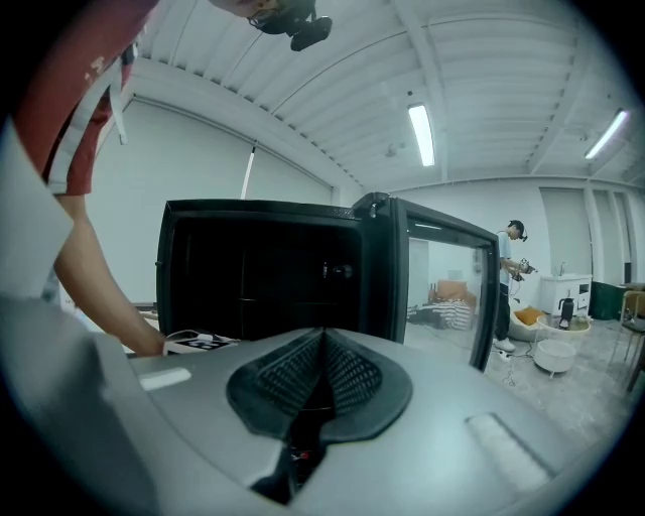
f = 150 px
Operator: Assess if pixel (292, 195) is at a larger distance from the camera than pixel (383, 206). Answer in JSON.
Robot: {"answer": true}
Operator: Depth to pixel (418, 182), please. Use feet. A rough figure will do. Answer in JSON.
Robot: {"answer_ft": 9}
Operator: Let me know whether pixel (360, 165) is farther from the camera than 20 feet. Answer in JSON.
Robot: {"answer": false}
Operator: Where along the depth axis is pixel (393, 158), counting from the camera in feet? A rough figure will do. Answer in JSON.
Robot: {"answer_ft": 8}
Operator: How long would a straight line from pixel (292, 195) to pixel (432, 262) be in feet? A rough figure will do. Answer in JSON.
Robot: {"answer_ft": 8}
Operator: How far is pixel (360, 165) away from pixel (383, 206) in feet? A rough figure will do. Answer in JSON.
Robot: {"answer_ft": 10}
